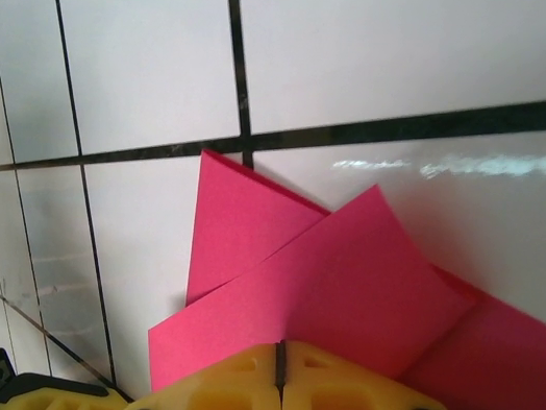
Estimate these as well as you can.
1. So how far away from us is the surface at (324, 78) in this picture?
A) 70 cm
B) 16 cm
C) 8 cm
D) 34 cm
C
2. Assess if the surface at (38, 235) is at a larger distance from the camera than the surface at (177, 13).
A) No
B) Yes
B
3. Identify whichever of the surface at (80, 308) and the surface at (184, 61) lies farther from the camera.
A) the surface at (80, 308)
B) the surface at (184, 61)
A
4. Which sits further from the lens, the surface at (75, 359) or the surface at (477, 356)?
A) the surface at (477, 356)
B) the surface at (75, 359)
B
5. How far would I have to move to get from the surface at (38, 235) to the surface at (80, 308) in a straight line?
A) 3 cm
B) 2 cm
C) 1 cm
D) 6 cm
D
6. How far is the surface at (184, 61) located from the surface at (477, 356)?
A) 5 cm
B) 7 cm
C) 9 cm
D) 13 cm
C
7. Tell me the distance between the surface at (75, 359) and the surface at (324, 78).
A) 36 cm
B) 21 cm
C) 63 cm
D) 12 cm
B
